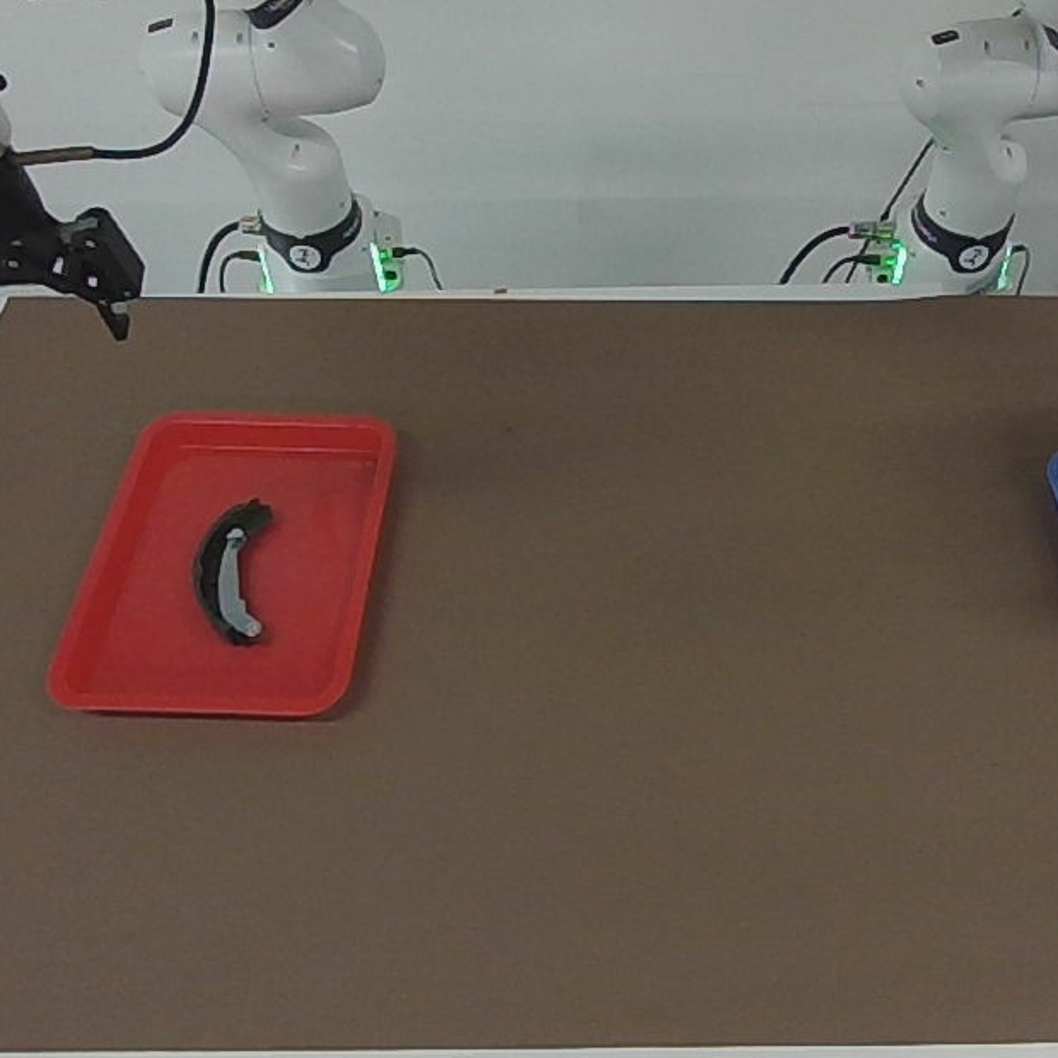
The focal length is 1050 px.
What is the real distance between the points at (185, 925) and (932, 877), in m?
0.600
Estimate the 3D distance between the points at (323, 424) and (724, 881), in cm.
61.6
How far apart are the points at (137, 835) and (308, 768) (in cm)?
14.2
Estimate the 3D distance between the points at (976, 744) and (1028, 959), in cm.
17.8
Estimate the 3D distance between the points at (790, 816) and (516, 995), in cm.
26.3
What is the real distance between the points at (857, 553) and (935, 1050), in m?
0.444
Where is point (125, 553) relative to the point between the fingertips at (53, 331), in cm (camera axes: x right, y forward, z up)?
-8.7, 27.6, -16.9
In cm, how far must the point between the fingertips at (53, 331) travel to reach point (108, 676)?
35.6
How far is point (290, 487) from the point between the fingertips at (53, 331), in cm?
36.1
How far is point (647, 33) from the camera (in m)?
1.632
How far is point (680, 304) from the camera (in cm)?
124.6
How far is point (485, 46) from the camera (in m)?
1.636
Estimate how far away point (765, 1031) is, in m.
0.789
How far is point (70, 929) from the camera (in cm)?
82.3
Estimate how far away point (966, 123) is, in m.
1.143
